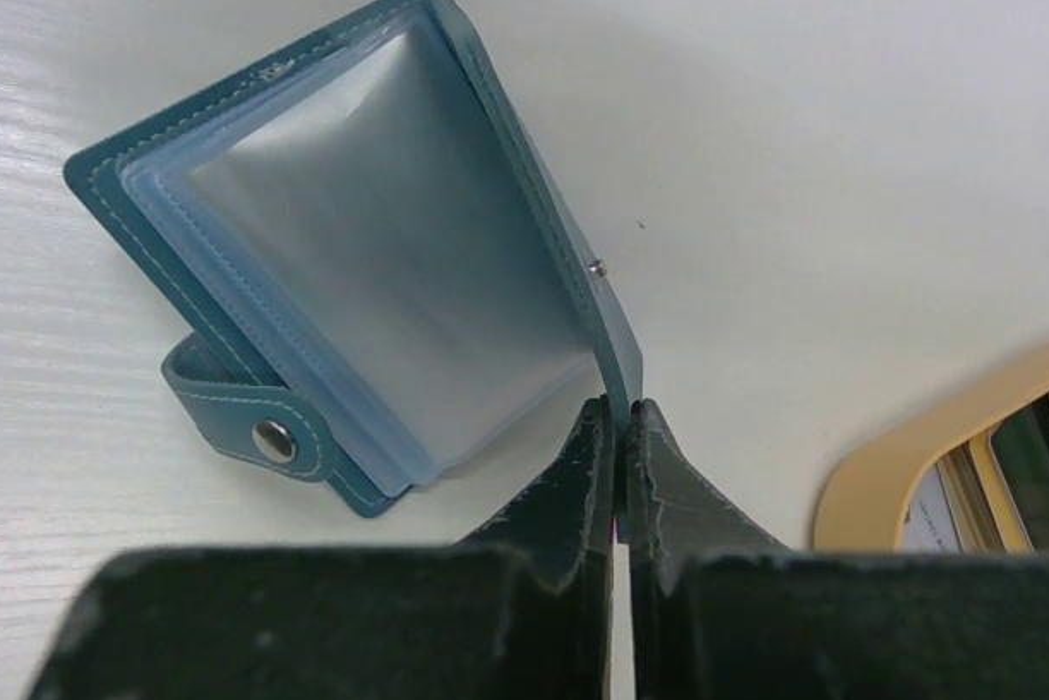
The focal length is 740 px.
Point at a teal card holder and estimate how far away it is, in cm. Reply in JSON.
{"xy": [328, 205], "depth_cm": 14.5}
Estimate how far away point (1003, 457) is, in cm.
25.5
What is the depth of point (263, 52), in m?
0.19
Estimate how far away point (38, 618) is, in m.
0.16
